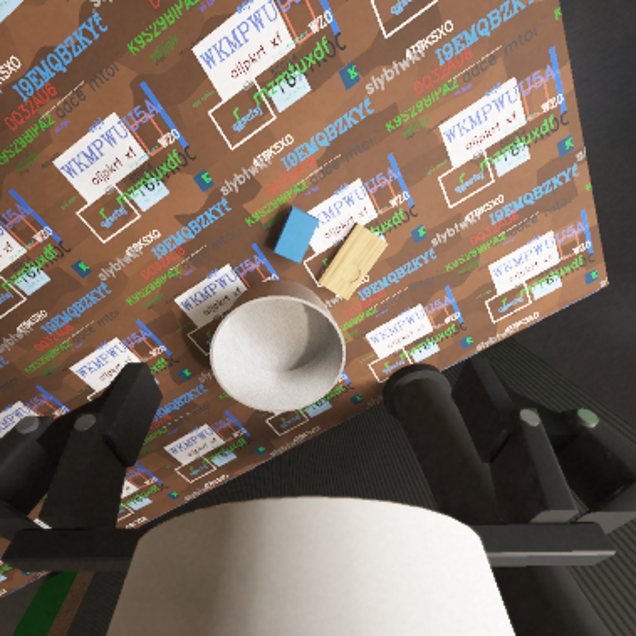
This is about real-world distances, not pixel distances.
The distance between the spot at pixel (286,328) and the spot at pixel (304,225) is 12.4 centimetres.
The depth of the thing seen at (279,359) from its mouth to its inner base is 6.5 centimetres.
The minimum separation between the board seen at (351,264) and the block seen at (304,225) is 3.1 centimetres.
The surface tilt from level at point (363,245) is 0 degrees.
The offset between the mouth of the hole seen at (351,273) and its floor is 0.3 centimetres.
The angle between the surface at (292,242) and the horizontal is 0 degrees.
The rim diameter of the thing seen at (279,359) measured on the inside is 13.2 centimetres.
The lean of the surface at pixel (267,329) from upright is 90 degrees.
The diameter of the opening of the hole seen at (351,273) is 2.1 centimetres.
